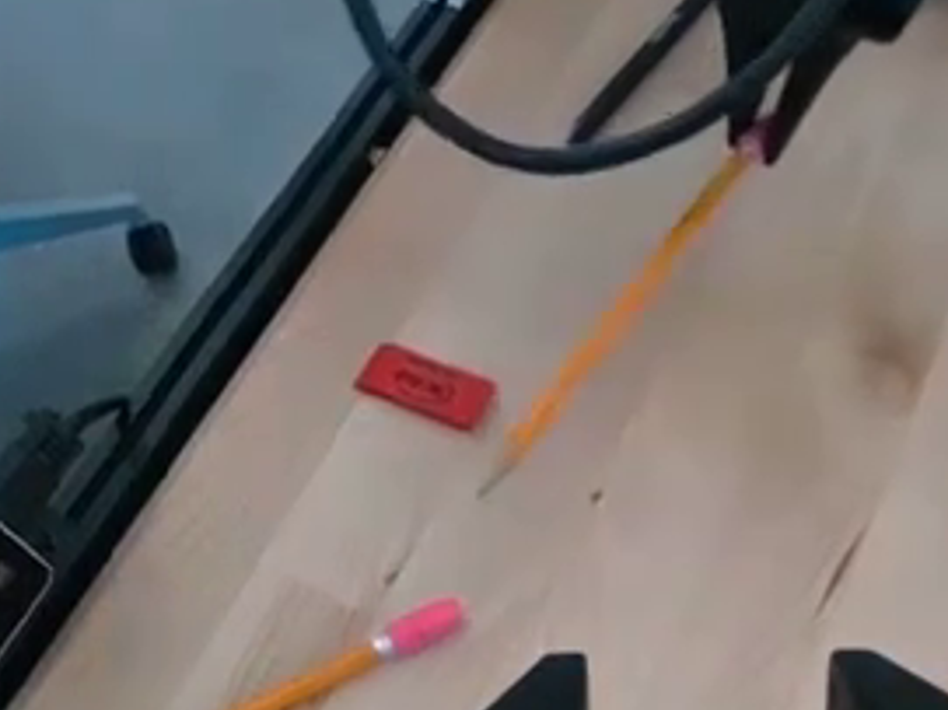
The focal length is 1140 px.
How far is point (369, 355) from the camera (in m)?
0.43
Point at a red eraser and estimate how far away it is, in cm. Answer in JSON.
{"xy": [425, 386], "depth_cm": 41.8}
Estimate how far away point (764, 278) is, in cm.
44.5
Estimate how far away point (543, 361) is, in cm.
43.0
